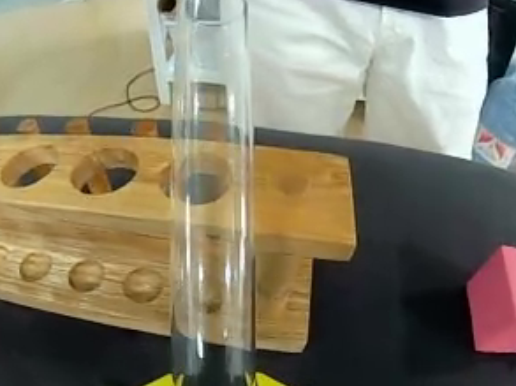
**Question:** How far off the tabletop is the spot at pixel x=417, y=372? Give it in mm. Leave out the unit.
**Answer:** 0

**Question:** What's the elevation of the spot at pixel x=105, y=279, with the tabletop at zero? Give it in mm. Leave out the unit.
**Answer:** 16

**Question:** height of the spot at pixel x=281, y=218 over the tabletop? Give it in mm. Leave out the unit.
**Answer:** 86

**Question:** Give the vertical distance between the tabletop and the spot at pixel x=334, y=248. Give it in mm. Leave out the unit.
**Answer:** 83

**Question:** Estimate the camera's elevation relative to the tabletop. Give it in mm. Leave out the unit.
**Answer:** 162

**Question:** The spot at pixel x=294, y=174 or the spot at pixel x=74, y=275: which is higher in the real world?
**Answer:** spot at pixel x=294, y=174

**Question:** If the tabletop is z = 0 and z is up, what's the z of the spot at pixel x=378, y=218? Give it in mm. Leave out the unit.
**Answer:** 0

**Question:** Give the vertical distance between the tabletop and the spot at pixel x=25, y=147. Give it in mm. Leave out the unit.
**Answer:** 85

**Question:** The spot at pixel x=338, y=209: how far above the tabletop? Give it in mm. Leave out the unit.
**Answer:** 86

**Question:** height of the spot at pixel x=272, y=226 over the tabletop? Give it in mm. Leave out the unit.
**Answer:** 86

